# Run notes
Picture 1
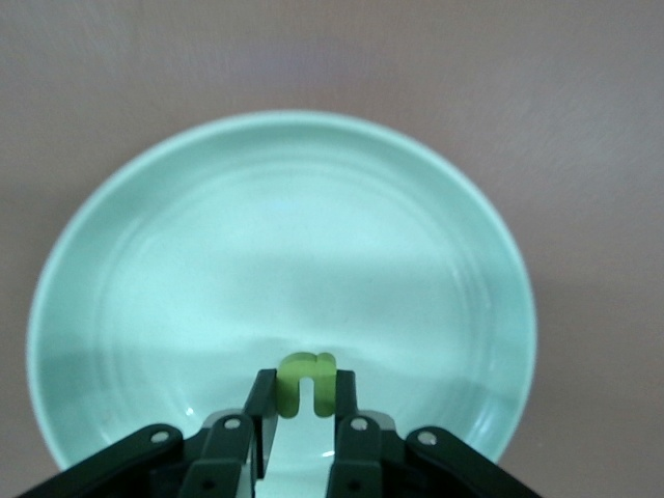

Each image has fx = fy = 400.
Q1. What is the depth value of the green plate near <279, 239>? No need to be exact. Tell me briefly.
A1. Approximately 168 mm.

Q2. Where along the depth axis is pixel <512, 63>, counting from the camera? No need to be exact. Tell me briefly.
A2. Close to 169 mm.

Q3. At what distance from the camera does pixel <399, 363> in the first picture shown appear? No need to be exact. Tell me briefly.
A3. It's roughly 186 mm from the lens.

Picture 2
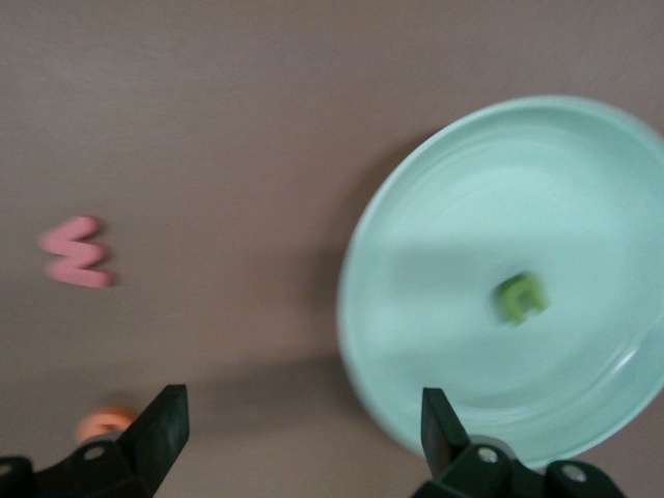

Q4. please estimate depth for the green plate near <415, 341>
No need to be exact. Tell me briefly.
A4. Depth: 224 mm.

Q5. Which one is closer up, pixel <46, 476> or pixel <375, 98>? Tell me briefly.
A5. Pixel <46, 476> is nearer the lens.

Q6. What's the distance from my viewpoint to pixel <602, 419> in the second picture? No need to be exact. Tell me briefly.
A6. Estimated at 230 mm.

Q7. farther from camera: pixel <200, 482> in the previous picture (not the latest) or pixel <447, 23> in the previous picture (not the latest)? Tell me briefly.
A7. Pixel <447, 23> in the previous picture (not the latest) sits farther back.

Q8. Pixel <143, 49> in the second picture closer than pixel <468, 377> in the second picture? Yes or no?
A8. yes

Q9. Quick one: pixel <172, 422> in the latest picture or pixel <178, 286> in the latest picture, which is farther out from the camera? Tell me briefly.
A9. Pixel <178, 286> in the latest picture is the farther one.

